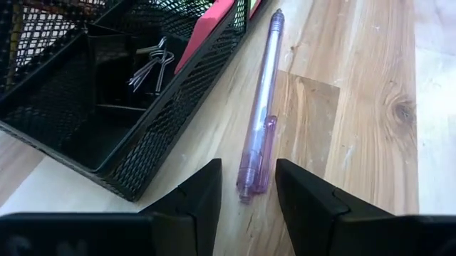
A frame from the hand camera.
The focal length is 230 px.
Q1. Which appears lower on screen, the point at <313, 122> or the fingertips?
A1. The fingertips

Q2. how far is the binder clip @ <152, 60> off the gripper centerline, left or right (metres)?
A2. Left 0.052 m

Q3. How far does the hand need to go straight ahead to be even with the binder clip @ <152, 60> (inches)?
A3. About 1.3 in

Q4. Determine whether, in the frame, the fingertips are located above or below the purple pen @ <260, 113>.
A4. Below

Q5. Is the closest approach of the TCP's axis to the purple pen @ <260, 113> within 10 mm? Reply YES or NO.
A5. NO

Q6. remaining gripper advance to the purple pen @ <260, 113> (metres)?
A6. About 0.018 m

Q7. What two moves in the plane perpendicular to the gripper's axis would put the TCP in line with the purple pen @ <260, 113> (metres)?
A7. Right 0.006 m / up 0.023 m

